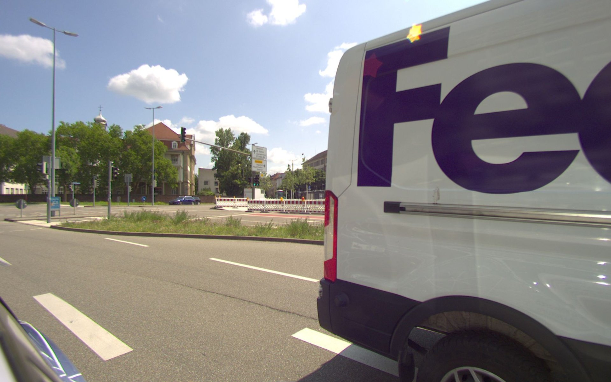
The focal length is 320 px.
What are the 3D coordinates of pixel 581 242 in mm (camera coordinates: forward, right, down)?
(1340, 1183, 216)

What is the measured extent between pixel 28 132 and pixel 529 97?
93928 millimetres

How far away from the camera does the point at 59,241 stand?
10.3 metres

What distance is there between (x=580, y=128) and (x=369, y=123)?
3.36ft

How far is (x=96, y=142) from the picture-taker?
72749 mm

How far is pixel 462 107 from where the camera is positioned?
167 centimetres

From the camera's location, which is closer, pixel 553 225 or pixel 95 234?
pixel 553 225

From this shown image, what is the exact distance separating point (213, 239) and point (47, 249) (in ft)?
14.6

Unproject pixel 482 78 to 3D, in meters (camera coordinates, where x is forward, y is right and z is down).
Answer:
(1.62, 0.93, -0.55)

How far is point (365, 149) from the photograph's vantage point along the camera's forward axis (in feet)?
6.73

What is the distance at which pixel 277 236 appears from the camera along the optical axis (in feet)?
32.4

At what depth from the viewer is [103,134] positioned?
7356cm

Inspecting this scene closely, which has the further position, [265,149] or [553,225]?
[265,149]

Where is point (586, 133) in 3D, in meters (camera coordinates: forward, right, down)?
(1.37, 1.23, -0.23)

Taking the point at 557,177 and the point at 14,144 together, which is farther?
the point at 14,144

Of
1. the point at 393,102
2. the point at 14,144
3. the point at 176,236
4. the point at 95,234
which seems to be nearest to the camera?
the point at 393,102

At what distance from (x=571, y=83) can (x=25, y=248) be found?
39.4 feet

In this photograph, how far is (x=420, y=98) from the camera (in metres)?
1.81

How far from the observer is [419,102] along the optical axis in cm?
185

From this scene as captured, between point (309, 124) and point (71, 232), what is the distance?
13918 millimetres

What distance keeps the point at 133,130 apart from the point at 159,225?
74.3 metres

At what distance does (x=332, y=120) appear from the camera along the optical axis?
2176mm

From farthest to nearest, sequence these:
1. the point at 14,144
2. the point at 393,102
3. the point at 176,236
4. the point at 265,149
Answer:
the point at 14,144 → the point at 265,149 → the point at 176,236 → the point at 393,102
